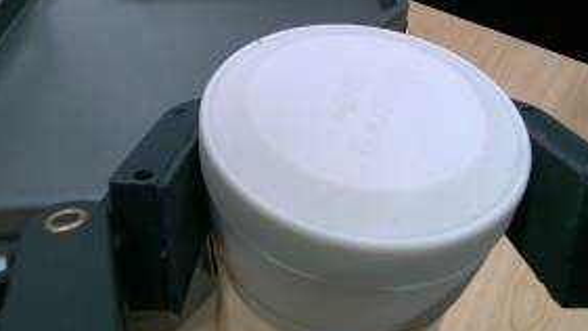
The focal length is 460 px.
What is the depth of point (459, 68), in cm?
8.9
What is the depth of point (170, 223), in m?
0.072
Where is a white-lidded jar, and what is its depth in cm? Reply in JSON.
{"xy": [365, 139], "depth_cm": 7.3}
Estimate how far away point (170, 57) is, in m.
0.333
